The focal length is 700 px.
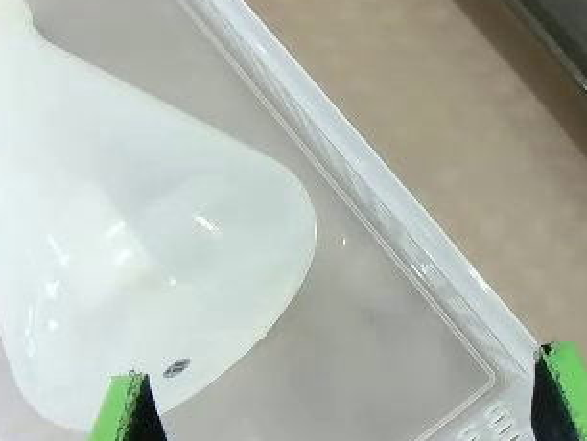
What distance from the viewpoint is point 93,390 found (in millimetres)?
180

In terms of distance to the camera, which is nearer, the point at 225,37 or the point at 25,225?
the point at 25,225

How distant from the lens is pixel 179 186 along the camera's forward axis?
0.183m

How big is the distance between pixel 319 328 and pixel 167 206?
9.2cm

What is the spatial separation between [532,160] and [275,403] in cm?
12.9

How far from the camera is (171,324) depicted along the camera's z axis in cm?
17.9

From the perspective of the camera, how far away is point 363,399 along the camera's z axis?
0.811 ft

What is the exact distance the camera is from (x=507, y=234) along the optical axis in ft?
0.785

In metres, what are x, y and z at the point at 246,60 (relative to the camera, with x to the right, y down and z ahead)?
(-0.018, -0.060, 0.258)

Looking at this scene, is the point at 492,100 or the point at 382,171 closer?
the point at 382,171

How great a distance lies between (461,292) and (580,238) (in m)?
0.085

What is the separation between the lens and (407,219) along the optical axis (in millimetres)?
177

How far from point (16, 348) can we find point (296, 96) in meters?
0.104

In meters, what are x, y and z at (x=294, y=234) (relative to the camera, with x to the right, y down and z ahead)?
(0.000, 0.004, 0.188)

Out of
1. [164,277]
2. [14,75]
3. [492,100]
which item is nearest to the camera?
[164,277]

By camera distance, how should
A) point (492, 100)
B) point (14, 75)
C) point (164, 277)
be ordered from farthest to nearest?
point (492, 100) > point (14, 75) > point (164, 277)

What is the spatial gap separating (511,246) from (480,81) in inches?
2.40

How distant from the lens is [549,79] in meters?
0.239

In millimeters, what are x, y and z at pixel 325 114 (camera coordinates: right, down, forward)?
(8, -28, 181)

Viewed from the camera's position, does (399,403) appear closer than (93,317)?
No

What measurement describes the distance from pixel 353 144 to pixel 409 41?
89 mm

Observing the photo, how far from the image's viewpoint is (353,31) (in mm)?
254

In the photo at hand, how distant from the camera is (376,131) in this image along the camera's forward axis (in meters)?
0.250
